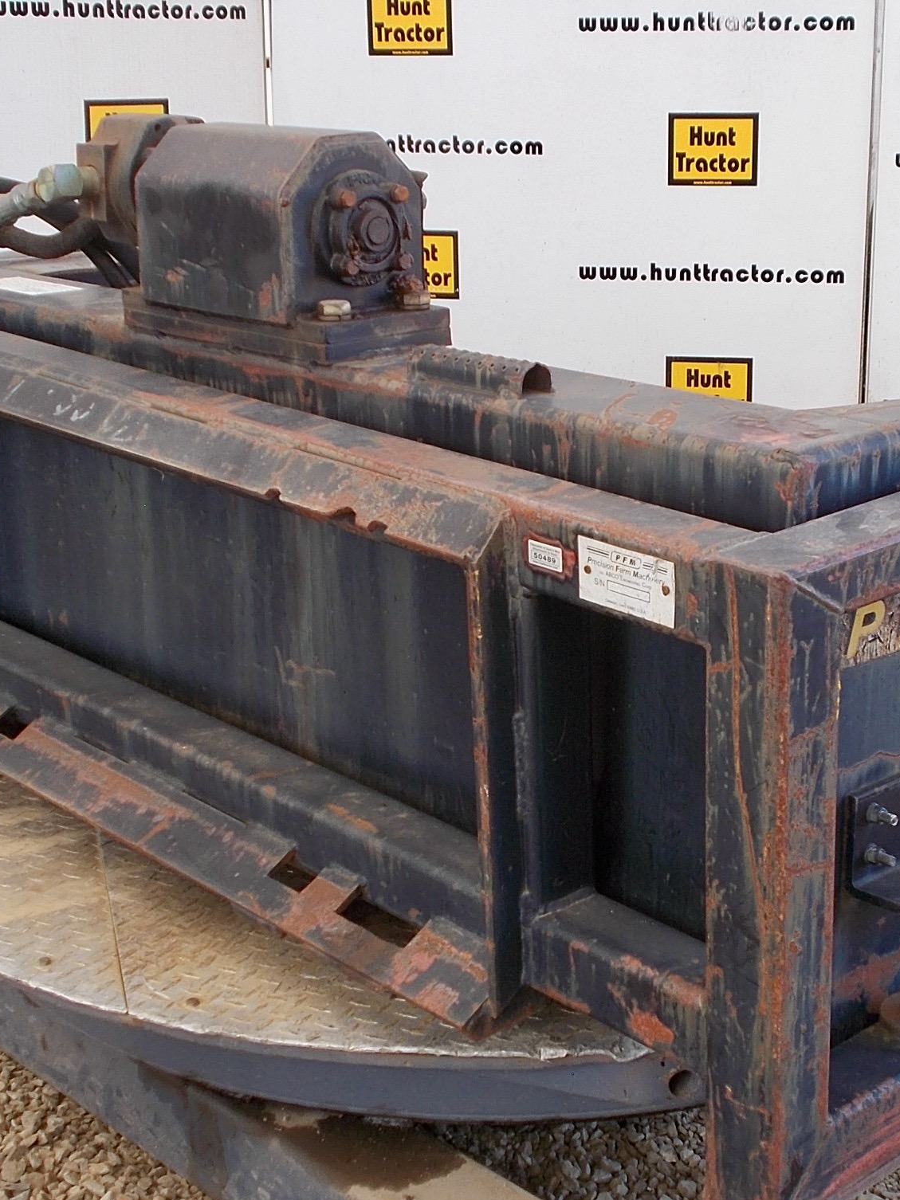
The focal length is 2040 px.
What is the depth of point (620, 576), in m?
1.504
